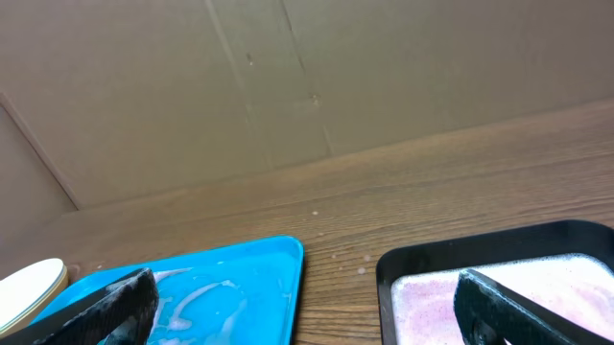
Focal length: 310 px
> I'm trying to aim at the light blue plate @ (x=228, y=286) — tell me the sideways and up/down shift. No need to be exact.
Left 97 millimeters, down 225 millimeters.
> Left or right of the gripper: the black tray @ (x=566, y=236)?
Right.
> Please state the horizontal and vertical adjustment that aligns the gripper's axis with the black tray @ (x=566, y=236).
Right 224 millimeters, down 90 millimeters.
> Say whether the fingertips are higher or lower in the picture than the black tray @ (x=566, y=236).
Lower.
